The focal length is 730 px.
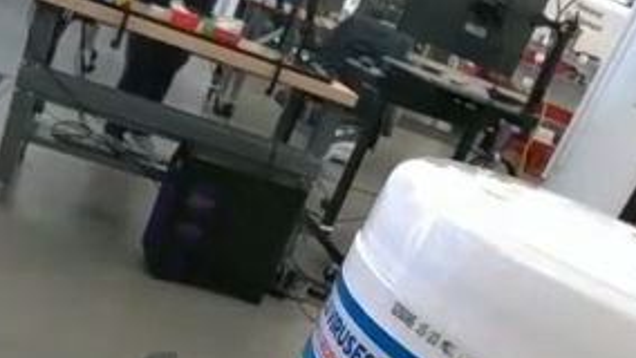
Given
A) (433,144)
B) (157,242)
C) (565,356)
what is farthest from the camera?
(433,144)

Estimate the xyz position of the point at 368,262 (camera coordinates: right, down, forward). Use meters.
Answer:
(0.011, 0.019, 0.164)

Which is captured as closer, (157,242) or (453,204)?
(453,204)

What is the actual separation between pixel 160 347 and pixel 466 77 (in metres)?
1.952

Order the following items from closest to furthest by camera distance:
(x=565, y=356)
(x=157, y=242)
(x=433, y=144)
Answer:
(x=565, y=356) < (x=157, y=242) < (x=433, y=144)

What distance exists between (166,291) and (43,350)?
2.305 ft

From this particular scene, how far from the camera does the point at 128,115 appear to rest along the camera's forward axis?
2790 mm

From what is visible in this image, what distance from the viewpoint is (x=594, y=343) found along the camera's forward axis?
0.137m

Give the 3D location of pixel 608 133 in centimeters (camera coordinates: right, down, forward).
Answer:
(163.1, -24.4, 451.2)

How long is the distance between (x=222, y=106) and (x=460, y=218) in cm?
330.8

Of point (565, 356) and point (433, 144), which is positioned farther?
point (433, 144)

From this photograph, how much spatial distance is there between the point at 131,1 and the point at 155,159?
71.2 centimetres

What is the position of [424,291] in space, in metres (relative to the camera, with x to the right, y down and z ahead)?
(0.021, 0.023, 0.149)

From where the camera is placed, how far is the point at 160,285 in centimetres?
264.3

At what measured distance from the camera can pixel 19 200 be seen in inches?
112.30

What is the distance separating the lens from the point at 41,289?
2286 millimetres

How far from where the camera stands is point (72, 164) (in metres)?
3.481

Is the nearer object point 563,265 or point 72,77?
point 563,265

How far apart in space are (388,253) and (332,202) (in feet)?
12.172

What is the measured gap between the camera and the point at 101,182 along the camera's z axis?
3.410 metres

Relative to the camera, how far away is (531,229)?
0.159 meters

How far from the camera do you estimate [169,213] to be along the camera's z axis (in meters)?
2.752

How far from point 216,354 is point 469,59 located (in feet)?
5.873
